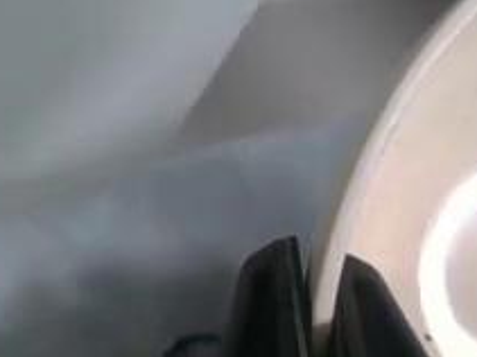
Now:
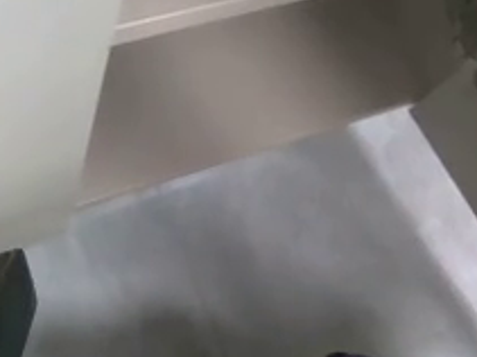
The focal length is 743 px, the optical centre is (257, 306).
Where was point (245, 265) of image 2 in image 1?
[308, 230]
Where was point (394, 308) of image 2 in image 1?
hidden
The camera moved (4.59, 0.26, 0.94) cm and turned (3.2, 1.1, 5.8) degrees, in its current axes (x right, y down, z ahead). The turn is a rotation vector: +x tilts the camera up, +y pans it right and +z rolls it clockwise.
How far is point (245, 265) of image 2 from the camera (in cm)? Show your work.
Same point in image 1: (308, 230)
Lens distortion: small
Without the rotation = (308, 230) rotated by (-3.2, -1.1, -5.8) degrees = (288, 268)
Parallax in x = 288 - 245 = 43 px
Pixels from centre = 288 - 257 = 31 px
Depth = (focal length * move right - pixels from centre * move ahead) / parallax = (743 * 4.59 - 31 * 0.94) / 43 = (3410.37 - 29.14) / 43 = 3381.23 / 43 = 78.6 cm
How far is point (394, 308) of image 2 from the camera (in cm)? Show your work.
Same point in image 1: hidden, so can't triangulate
Depth ≈ 84.0 cm
